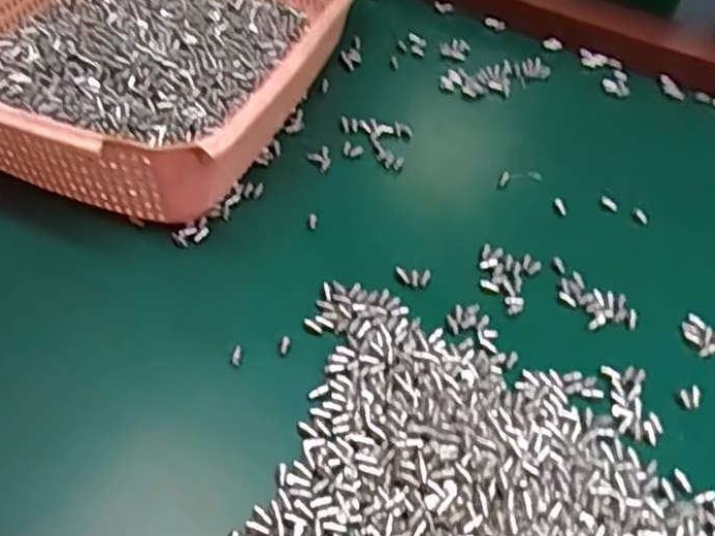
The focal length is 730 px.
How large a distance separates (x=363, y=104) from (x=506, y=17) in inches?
6.65

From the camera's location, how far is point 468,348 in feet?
1.208

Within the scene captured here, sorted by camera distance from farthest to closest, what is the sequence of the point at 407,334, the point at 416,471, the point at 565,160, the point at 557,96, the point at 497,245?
the point at 557,96, the point at 565,160, the point at 497,245, the point at 407,334, the point at 416,471

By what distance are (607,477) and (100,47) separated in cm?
37.1

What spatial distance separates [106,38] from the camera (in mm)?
451

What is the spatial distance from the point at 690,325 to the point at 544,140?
0.159m

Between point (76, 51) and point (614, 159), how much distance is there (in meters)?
0.348

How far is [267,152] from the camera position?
448 millimetres

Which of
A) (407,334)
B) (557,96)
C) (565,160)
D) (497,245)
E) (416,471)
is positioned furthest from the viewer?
(557,96)

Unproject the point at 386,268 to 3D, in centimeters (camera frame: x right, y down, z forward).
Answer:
(1.5, 0.1, 40.2)

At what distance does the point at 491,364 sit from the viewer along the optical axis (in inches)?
14.31

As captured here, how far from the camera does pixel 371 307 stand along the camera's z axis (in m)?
0.378

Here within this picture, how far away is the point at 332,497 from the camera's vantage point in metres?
0.302

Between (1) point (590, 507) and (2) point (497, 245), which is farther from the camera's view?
(2) point (497, 245)

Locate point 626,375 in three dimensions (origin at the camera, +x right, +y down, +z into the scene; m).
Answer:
(0.132, 0.054, 0.370)

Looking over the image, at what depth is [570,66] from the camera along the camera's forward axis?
0.564 metres

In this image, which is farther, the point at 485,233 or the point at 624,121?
the point at 624,121

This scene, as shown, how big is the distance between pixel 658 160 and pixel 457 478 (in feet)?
0.960

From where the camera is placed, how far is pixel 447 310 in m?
0.384

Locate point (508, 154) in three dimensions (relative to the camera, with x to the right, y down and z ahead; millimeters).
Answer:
(96, -72, 483)

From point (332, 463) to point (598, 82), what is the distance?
0.372 m

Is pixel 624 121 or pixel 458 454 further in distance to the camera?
pixel 624 121

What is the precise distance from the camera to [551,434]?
1.102 feet
